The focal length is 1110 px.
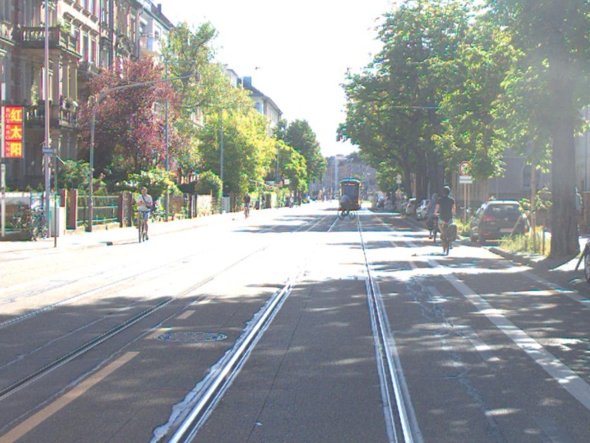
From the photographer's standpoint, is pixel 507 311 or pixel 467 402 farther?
pixel 507 311

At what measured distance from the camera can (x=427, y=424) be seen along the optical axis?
7.45 metres

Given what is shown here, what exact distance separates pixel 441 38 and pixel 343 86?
293 inches

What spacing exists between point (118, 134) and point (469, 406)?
54.3 m

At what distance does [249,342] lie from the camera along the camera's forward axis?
11.5m

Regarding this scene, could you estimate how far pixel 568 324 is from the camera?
537 inches

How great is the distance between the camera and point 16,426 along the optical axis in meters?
7.47

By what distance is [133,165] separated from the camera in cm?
7122

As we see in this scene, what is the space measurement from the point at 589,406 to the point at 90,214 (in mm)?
38796

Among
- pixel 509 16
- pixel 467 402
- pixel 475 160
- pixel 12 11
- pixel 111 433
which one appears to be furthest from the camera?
pixel 12 11

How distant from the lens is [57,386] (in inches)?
350

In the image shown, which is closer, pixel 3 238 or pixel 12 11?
pixel 3 238

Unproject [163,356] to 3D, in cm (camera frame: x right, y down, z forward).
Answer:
(-122, 120, 1056)

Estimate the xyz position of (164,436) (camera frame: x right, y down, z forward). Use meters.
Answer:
(-0.83, 1.31, 7.23)

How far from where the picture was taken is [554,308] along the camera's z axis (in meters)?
15.5

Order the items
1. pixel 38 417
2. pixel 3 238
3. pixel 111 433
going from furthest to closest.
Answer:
pixel 3 238, pixel 38 417, pixel 111 433

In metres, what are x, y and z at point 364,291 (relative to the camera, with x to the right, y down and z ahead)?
(1.12, 1.05, 17.71)

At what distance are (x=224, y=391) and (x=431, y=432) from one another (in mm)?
2292

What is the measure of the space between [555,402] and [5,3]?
50.4 meters

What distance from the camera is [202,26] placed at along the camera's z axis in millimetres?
79252

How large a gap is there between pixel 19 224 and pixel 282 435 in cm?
3602

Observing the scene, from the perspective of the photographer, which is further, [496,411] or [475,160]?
[475,160]

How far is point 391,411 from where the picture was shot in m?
7.87
